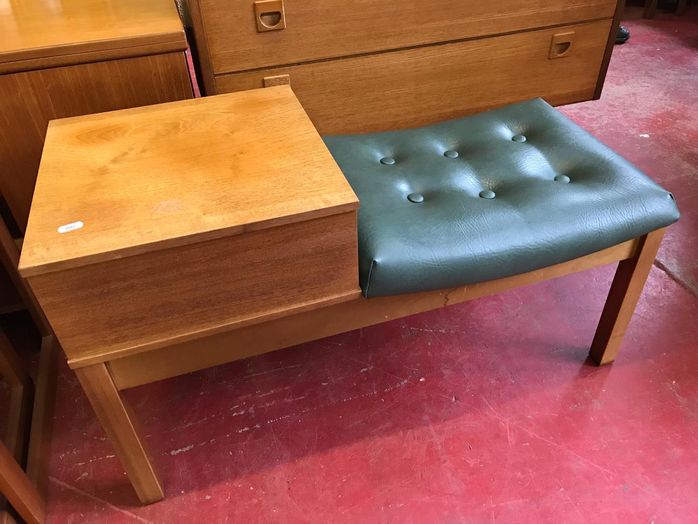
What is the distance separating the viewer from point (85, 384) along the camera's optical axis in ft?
2.61

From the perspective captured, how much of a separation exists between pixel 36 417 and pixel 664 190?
129 centimetres

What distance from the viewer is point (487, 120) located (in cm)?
120

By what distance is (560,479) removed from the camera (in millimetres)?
1004

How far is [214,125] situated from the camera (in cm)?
91

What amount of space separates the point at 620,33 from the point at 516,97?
200cm

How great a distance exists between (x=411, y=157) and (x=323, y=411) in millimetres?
554

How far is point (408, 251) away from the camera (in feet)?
2.75

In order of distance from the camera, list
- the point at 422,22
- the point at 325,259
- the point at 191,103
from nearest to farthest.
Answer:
the point at 325,259 < the point at 191,103 < the point at 422,22

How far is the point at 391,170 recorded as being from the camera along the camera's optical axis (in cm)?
105

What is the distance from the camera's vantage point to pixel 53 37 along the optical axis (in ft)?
3.11

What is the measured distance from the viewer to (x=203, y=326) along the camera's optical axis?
0.79 meters

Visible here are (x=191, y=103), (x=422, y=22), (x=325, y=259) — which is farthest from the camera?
(x=422, y=22)

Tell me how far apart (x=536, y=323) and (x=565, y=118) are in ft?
1.59

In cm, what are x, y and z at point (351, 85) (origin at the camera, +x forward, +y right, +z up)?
(121, 1, 39)

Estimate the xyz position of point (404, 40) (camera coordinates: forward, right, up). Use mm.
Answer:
(1194, 122, 486)

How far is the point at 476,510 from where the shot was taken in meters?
0.96

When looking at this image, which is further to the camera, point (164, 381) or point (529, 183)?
point (164, 381)

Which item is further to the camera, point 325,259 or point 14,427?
point 14,427

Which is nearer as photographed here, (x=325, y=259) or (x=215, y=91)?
(x=325, y=259)

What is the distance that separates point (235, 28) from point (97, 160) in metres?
0.40

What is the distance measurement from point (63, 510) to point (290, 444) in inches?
16.6

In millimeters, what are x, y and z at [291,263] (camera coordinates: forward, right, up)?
(771, -82, -2)
